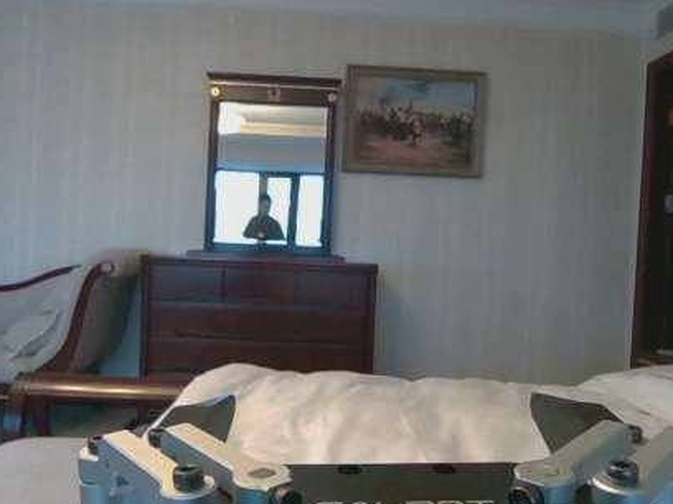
Please tell me the depth of the spot at (452,137) as seen from the camera. In meters, please. Number only.

3.7

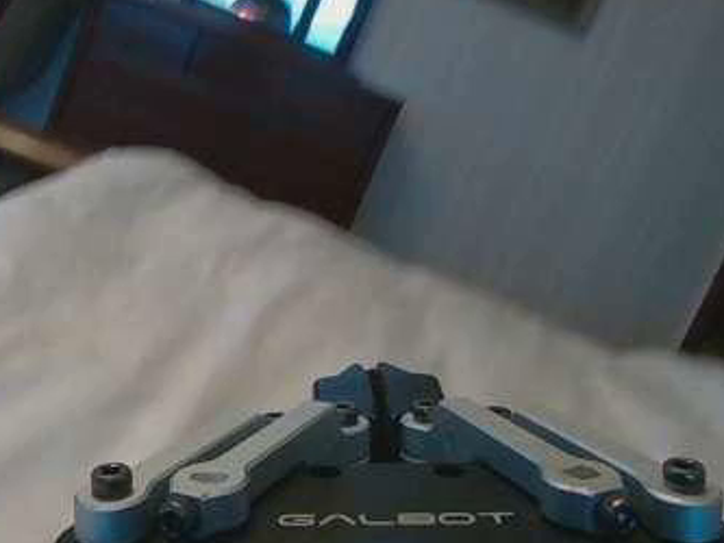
Please tell me the depth of the spot at (601,279) as seen from the camera. In meters, please. Number only.

3.7

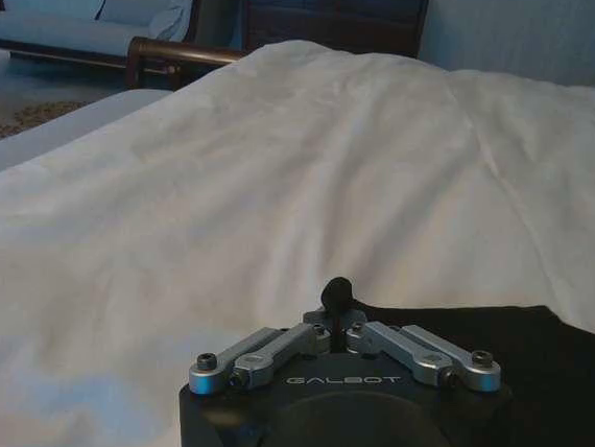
Please tell me the depth of the spot at (13,10) as seen from the camera. In meters, please. Number only.

3.4

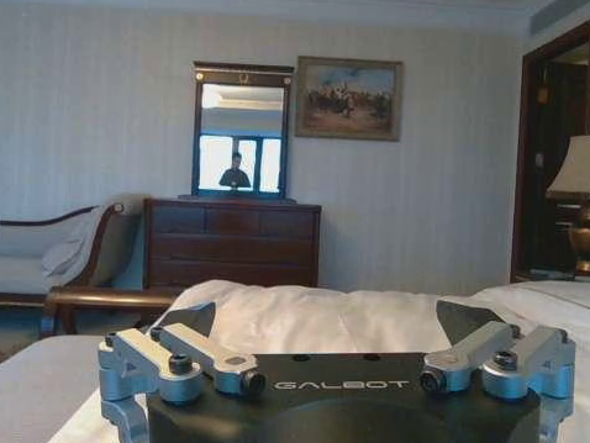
Please tell me the depth of the spot at (68,226) as seen from the camera. In meters, please. Number only.

3.5

